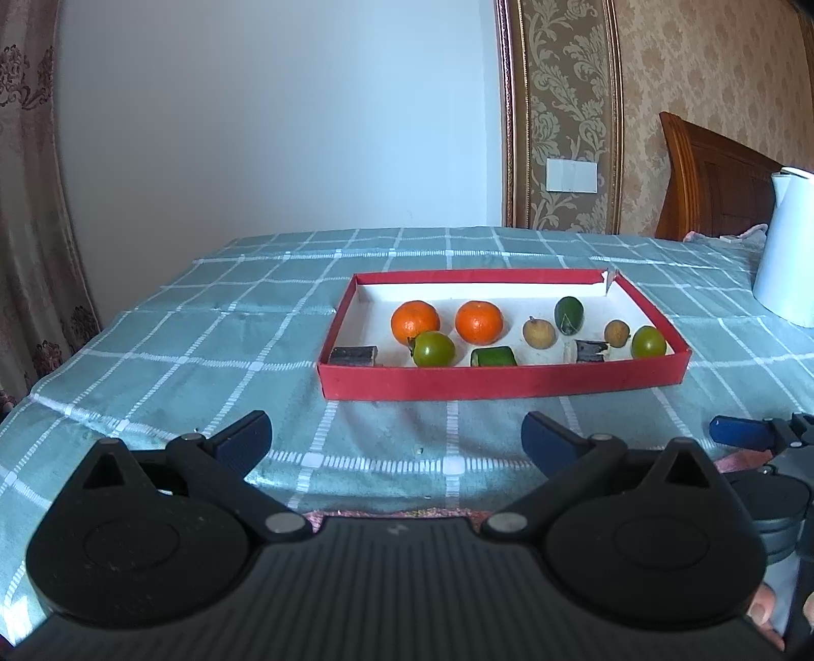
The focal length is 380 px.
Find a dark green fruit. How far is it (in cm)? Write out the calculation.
Position in the image: (433, 350)
Edges: (410, 349), (455, 349)
Size in the image = 455 − 410 = 45 px
True size ≈ 3.6 cm
Depth = focal length × true size / size in the image = 380 × 3.6 / 45 = 30.4 cm
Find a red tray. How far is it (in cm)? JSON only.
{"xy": [515, 290], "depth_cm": 41.9}
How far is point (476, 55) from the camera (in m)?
0.790
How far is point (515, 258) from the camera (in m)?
0.558
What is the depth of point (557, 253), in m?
0.581
